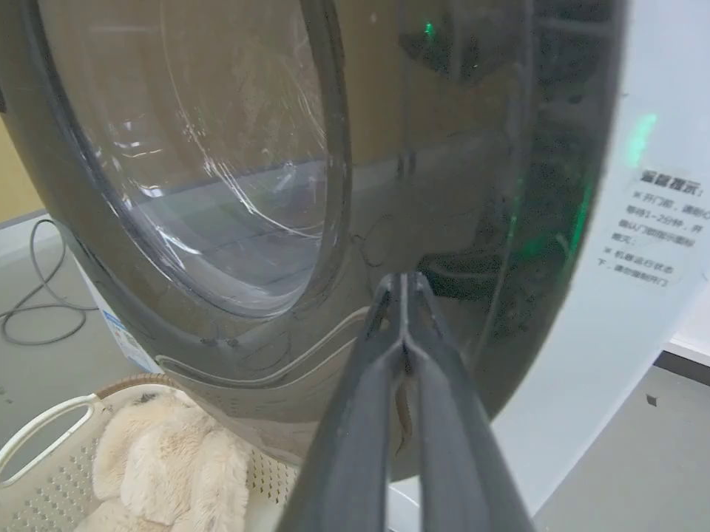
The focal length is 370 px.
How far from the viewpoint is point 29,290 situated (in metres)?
0.816

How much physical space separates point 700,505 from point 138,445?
762 millimetres

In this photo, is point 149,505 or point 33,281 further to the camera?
point 33,281

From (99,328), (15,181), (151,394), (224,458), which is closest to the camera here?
(224,458)

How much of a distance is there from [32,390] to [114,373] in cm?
11.9

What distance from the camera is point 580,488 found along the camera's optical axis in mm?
497

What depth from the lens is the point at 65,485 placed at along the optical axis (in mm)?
403

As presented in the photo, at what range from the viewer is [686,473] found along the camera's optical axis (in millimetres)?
507

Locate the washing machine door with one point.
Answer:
(444, 185)

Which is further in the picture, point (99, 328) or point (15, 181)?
point (15, 181)

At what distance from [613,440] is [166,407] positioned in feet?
2.198

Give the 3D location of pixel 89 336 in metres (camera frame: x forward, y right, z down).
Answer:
(0.715, -0.488, 0.131)

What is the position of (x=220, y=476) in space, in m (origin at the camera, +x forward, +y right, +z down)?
(0.335, -0.119, 0.188)

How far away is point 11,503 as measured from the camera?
36.7 centimetres

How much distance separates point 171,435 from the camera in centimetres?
39.0

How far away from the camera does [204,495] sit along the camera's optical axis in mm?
327

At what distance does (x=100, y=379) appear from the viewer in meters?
0.639

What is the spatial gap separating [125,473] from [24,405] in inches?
14.47
